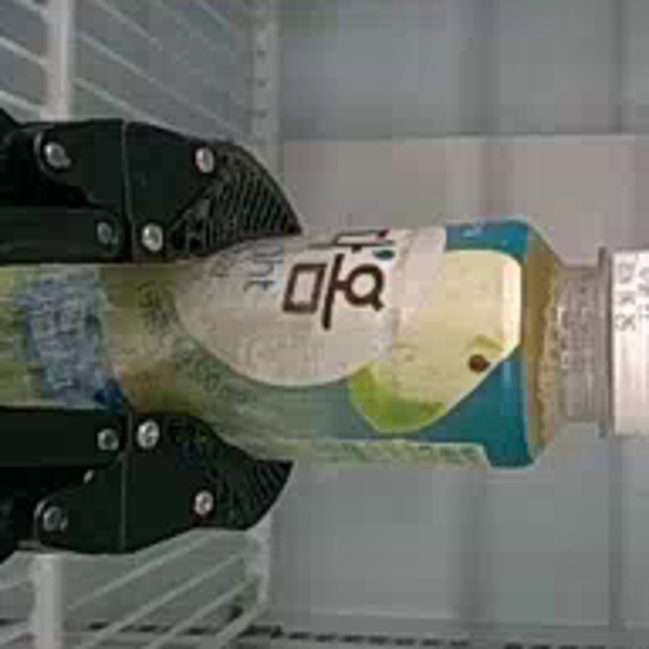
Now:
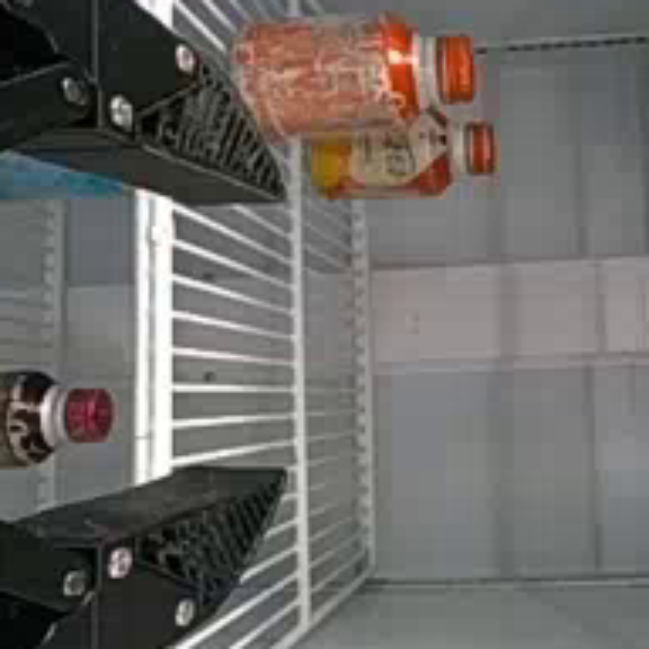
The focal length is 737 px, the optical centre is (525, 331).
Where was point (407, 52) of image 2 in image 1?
out of view
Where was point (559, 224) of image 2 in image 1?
[583, 78]
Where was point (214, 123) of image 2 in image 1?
moved
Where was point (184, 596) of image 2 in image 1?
on the gripper
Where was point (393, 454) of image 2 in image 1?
hidden
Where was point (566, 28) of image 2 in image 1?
out of view
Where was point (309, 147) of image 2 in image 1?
out of view
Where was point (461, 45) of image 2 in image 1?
out of view
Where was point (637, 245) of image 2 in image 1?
out of view
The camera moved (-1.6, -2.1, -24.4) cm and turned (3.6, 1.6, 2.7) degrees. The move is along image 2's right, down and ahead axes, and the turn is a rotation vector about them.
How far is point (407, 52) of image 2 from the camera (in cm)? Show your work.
Same point in image 1: out of view, so can't triangulate
Depth: about 40.2 cm
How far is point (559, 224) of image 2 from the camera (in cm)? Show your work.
Same point in image 1: (583, 78)
Lens distortion: small
Without the rotation = (583, 78) rotated by (-3.6, -1.6, -2.7) degrees = (551, 127)
Shift in y = 127 - 224 = -97 px
Pixels from centre = 127 - 331 = -204 px
Depth = (focal length * move down - pixels from centre * move ahead) / shift = (737 * (-2.1) - (-204) * (-24.4)) / (-97) = (-1547.7 - 4977.6) / (-97) = -6525.3 / (-97) = 67.3 cm
